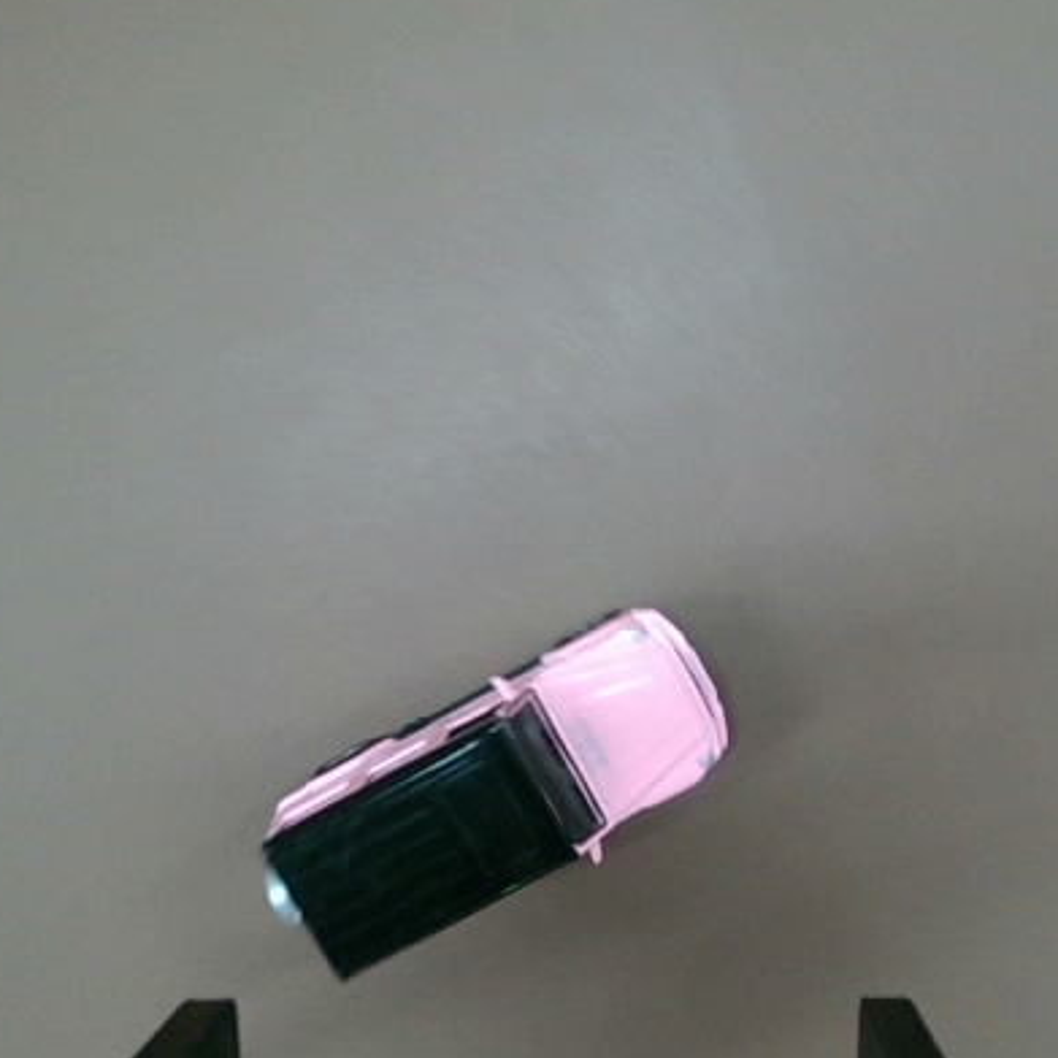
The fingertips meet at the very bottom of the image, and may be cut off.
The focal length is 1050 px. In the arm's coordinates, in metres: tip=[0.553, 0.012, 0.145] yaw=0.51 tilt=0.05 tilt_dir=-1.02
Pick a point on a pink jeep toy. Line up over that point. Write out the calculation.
Pink jeep toy: at (501, 796)
Spot straight below the gripper: (577, 801)
Gap right in the picture ≈ -0.019 m
Gap up in the picture ≈ 0.006 m
Picture right, in the arm's axes = (cos(yaw), sin(yaw)) = (cos(0.51), sin(0.51)) = (0.873, 0.488)
Picture up, in the arm's axes = (-sin(yaw), cos(yaw)) = (-0.488, 0.873)
Move = gap right * picture right + gap up * picture up = -0.019 * (0.873, 0.488) + 0.006 * (-0.488, 0.873) = (-0.020, -0.004) m
Goal = tip + move = (0.553, 0.012) + (-0.020, -0.004) = (0.533, 0.008) m
Distance to move = sqrt((-0.020)^2 + (-0.004)^2) = 0.02040 m
Lined up already (within 0.02 m)? 0.02040 >= 0.02, so no
